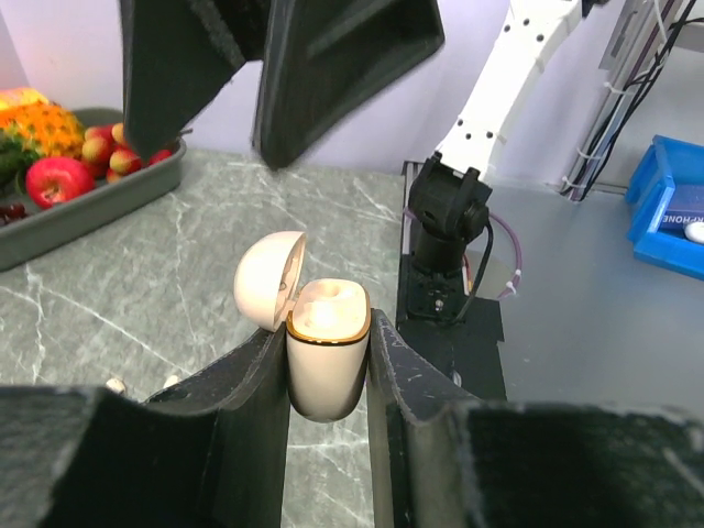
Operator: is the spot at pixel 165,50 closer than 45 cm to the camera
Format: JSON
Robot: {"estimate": true}
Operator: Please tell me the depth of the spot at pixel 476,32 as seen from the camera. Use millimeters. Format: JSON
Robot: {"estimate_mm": 649}
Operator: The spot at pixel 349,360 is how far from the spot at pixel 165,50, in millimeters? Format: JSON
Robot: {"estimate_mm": 160}
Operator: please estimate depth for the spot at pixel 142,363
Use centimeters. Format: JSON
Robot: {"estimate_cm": 43}
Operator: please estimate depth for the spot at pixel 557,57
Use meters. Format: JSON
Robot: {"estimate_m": 0.66}
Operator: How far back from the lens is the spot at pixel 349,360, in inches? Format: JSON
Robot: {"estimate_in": 4}
